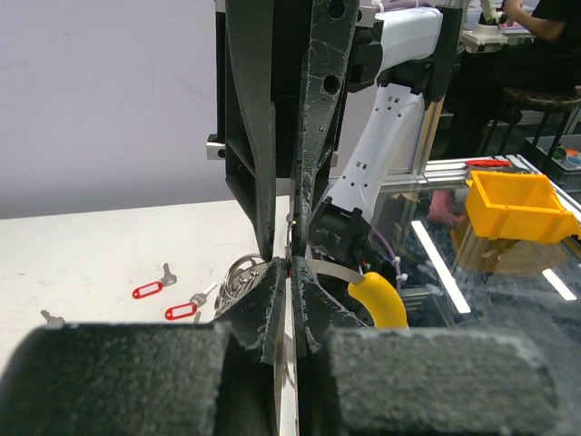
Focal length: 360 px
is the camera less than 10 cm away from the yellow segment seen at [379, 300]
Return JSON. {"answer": false}
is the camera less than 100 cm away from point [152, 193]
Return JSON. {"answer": true}
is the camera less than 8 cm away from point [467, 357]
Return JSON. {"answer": true}
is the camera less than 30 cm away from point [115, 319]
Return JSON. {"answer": false}
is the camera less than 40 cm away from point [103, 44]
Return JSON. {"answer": false}
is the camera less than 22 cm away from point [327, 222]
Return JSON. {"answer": false}
